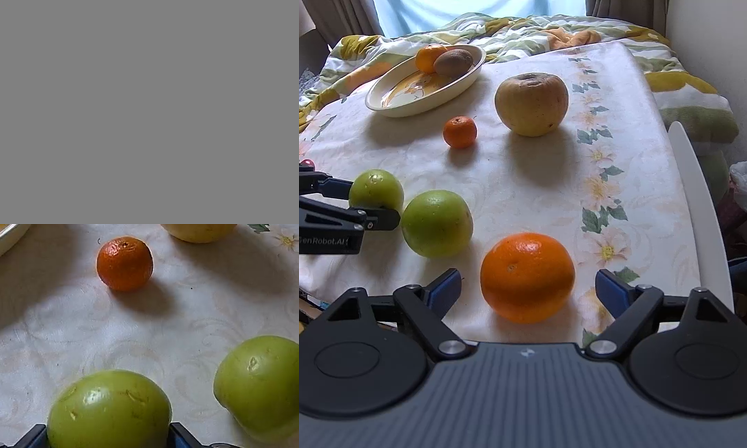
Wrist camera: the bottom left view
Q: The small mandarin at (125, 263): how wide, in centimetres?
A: Around 3.5 cm across.
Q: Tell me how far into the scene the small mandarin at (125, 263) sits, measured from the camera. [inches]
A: 7.9 in from the camera.
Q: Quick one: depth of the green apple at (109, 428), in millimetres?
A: 121 mm from the camera.
